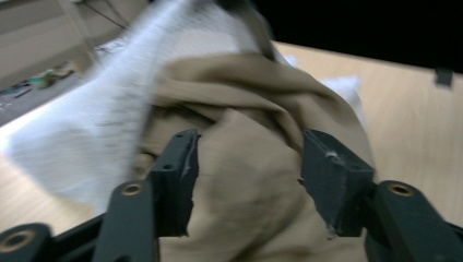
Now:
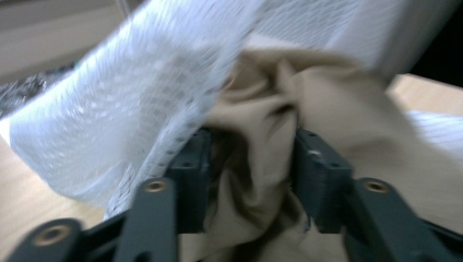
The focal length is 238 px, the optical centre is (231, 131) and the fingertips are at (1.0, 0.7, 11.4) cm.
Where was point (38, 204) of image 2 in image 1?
[28, 202]
